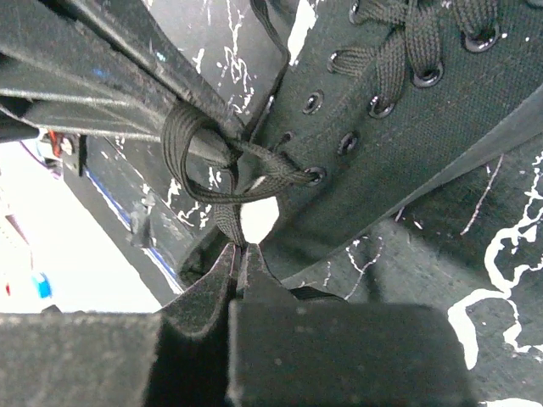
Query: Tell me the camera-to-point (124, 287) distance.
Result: 44.0 centimetres.
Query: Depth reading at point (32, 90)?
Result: 10.8 centimetres.
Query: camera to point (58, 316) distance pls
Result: 3.3 centimetres.
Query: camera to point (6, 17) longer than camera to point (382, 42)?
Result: No.
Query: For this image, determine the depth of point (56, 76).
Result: 10.8 centimetres.
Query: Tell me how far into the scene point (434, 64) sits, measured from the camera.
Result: 10.8 centimetres.
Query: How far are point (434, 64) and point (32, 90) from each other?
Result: 11.9 centimetres.
